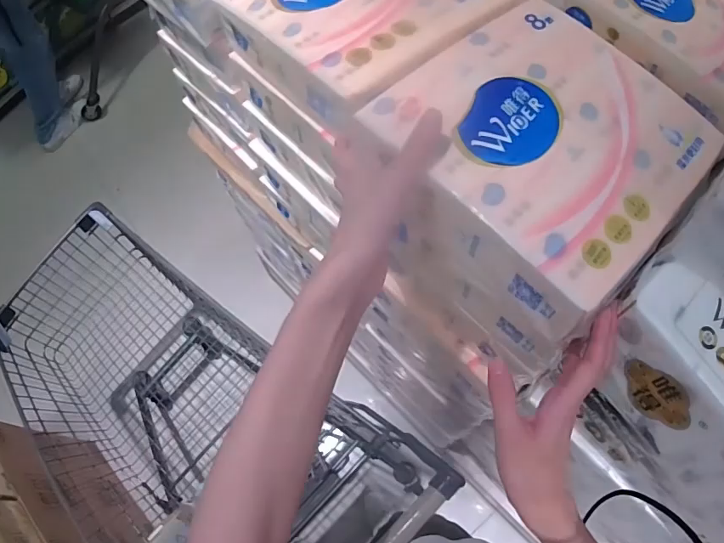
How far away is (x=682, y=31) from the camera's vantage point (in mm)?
416

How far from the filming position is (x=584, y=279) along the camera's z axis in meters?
0.348

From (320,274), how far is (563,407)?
204 millimetres

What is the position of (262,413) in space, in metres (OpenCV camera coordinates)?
(-0.066, 0.091, 0.329)

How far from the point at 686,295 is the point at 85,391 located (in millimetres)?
1171

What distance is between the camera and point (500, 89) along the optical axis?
1.353 ft

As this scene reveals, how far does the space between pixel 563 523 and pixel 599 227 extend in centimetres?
23.5

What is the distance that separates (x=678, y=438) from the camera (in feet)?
1.238

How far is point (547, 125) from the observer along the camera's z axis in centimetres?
39.6

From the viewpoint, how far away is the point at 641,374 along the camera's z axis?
386 mm

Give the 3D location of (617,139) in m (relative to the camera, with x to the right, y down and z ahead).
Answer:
(0.210, -0.116, 0.392)

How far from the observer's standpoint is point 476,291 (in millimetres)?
473

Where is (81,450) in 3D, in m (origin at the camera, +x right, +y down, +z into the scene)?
(-0.553, 0.326, 0.864)

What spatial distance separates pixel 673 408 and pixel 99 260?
1071 millimetres

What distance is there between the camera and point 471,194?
37.5 cm

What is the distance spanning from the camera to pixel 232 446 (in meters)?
0.318
